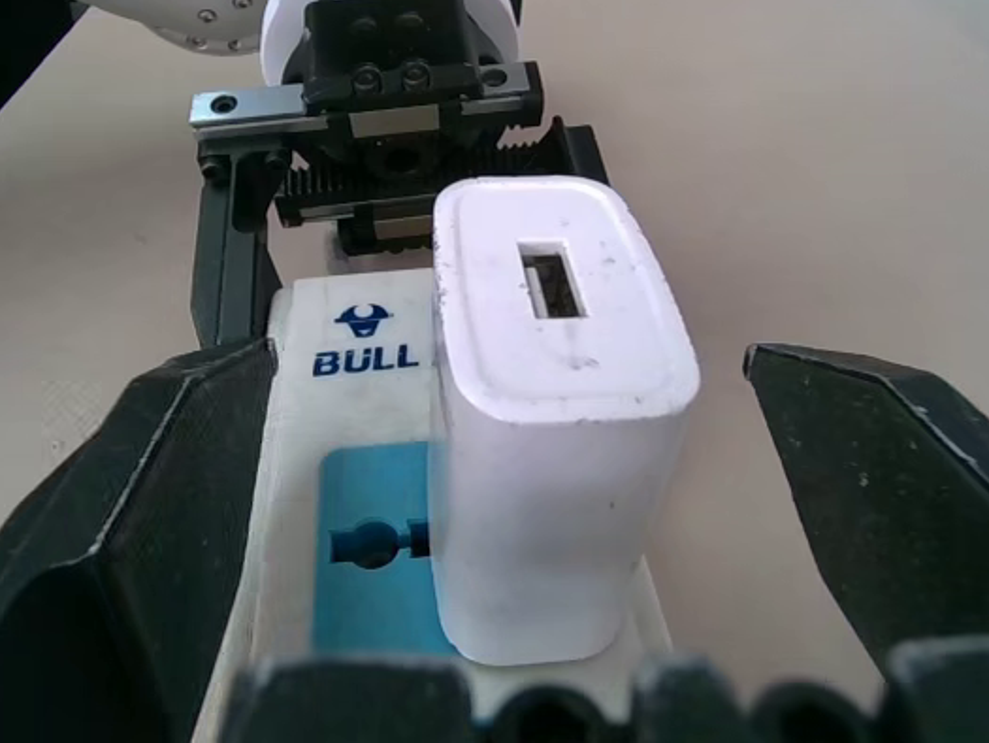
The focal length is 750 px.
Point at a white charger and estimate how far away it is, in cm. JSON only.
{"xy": [566, 351], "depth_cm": 8.3}
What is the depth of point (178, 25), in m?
0.239
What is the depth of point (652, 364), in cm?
8.1
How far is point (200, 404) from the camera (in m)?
0.076
